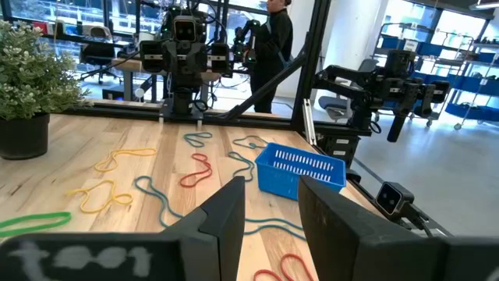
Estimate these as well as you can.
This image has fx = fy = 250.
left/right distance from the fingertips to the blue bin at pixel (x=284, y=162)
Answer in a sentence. Compared with the fingertips, the blue bin at pixel (x=284, y=162) sits off to the side by 2.3 in right.
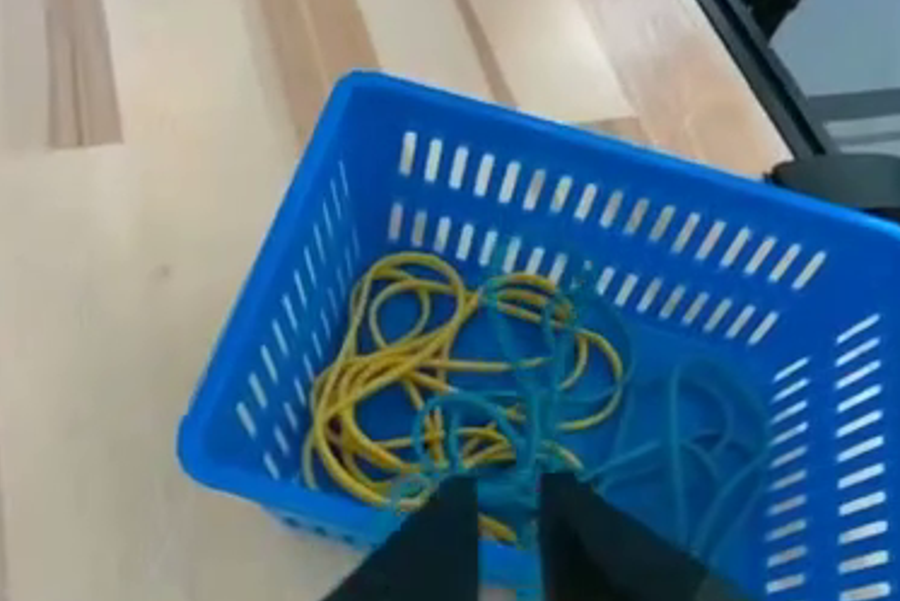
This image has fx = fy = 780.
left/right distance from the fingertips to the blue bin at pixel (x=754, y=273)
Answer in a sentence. Compared with the fingertips, the blue bin sits off to the side by 2.9 in right.
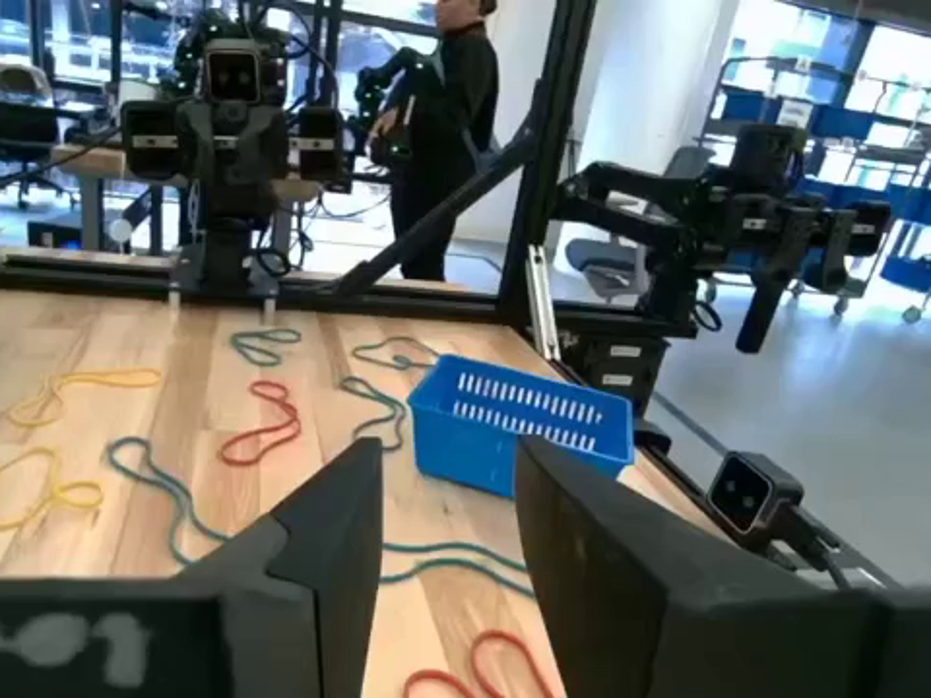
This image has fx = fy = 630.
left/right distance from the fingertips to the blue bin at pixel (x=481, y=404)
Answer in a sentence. Compared with the fingertips, the blue bin at pixel (x=481, y=404) sits off to the side by 2.3 in right.
